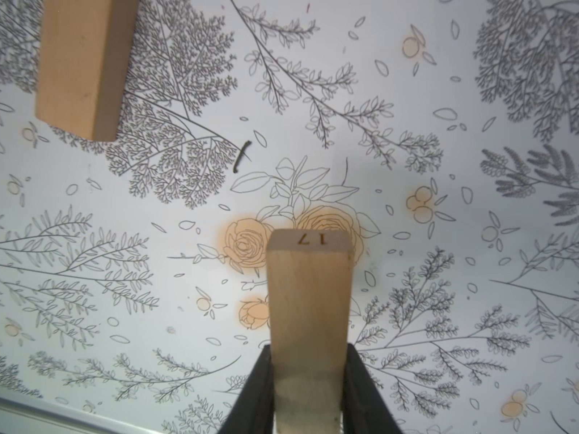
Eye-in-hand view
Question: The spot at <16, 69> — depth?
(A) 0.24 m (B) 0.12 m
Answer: B

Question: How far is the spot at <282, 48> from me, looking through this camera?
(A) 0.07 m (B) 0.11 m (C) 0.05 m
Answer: B

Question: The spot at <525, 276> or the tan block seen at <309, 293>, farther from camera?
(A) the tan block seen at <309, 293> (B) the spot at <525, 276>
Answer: B

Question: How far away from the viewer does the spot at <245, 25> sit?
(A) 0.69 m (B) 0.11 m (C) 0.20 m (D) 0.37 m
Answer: B

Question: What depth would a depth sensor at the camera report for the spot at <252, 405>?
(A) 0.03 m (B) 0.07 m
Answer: B

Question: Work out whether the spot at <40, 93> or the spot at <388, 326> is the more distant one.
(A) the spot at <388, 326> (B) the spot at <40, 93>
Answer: A

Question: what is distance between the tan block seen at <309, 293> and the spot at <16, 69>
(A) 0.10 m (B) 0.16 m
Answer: B

